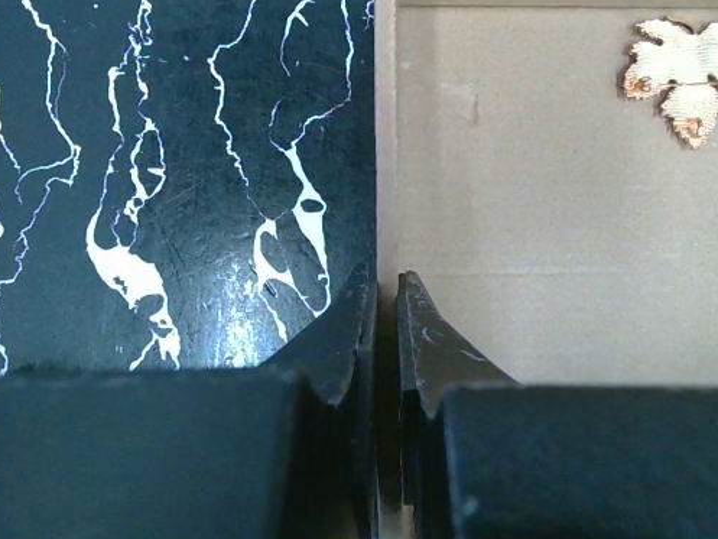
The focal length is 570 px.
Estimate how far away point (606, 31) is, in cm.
19.0
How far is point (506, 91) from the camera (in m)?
0.189
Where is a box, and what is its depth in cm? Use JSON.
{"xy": [594, 249], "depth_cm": 18.6}
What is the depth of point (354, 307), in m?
0.113
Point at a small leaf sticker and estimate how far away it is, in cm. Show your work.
Pixel: (684, 64)
Edge pixels: (691, 146), (693, 31)
Size in the image = sqrt((693 - 691)**2 + (146 - 31)**2) = 115 px
True size ~ 3.9 cm
Distance = focal length * true size / size in the image = 570 * 3.9 / 115 = 19.3 cm
